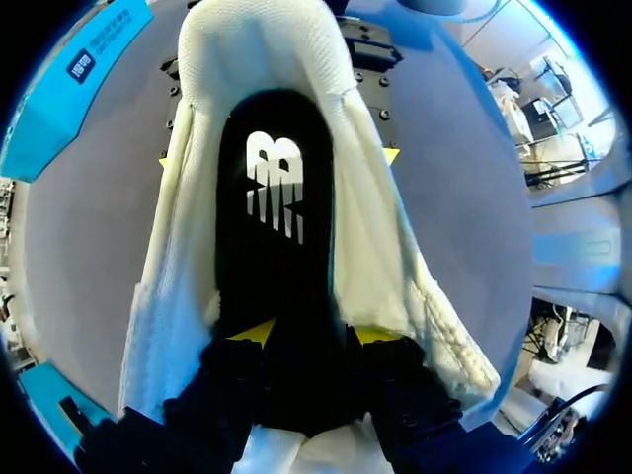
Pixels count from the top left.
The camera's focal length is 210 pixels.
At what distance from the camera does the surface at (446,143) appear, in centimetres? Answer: about 15.6 cm
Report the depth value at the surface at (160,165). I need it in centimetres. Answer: about 12.9 cm
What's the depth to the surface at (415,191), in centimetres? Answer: about 14.9 cm
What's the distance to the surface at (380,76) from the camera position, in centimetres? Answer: about 7.8 cm
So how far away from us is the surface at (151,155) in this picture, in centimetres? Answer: about 12.8 cm
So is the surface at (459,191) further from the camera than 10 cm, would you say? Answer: yes
